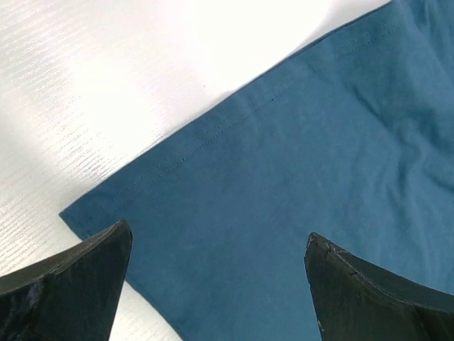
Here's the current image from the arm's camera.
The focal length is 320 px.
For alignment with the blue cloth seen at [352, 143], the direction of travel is right.
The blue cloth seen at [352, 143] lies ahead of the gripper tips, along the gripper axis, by 129 mm.
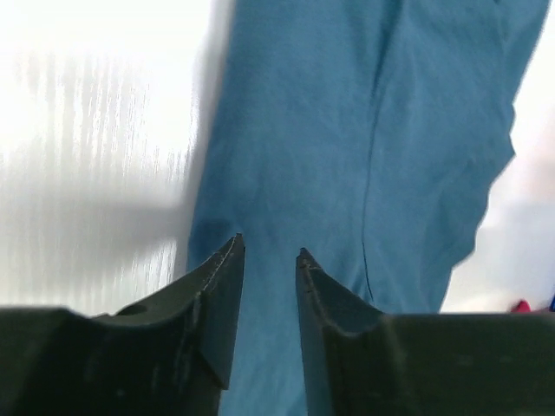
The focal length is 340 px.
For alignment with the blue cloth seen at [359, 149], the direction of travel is right.
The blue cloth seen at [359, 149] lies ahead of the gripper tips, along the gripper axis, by 73 mm.
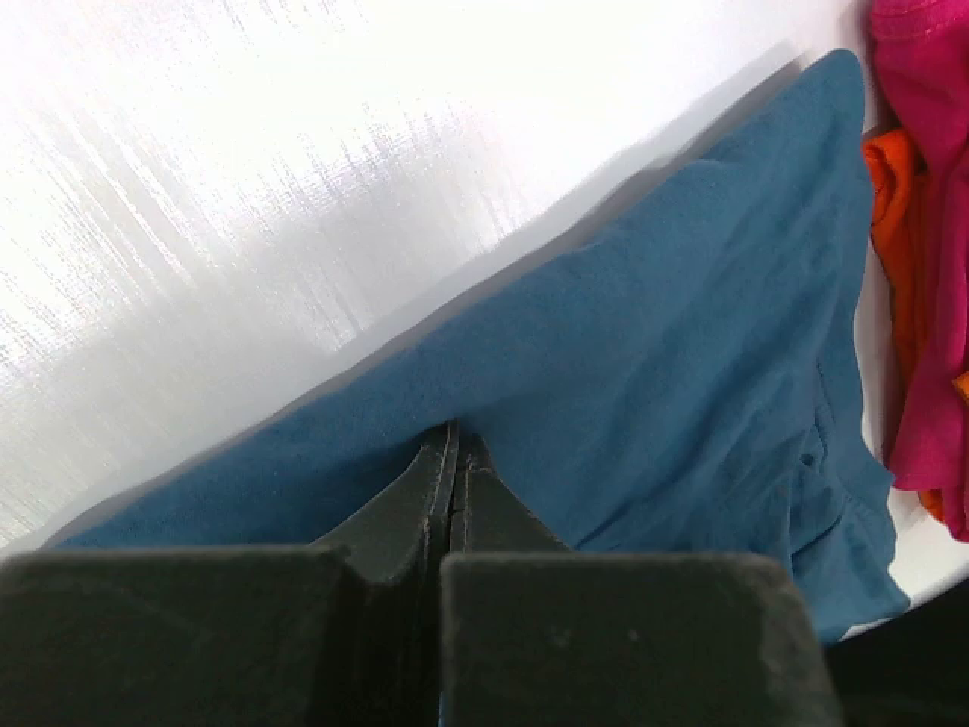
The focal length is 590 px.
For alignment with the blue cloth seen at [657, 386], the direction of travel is right.
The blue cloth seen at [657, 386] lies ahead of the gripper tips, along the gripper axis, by 23 mm.
